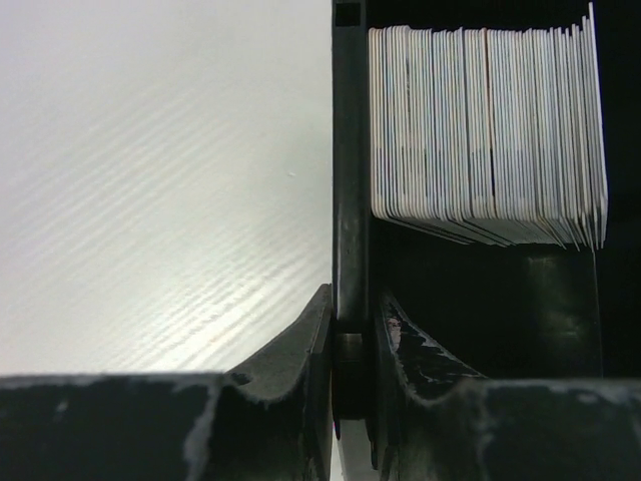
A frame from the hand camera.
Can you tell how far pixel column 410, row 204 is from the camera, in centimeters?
12.6 centimeters

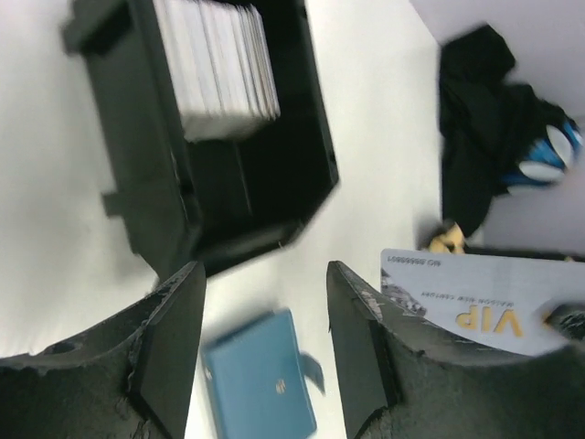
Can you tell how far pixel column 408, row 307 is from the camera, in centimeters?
19.9 centimeters

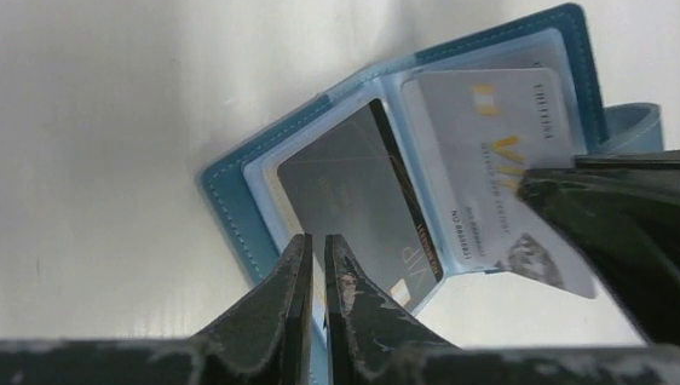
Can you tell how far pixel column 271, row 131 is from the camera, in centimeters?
17.7 centimeters

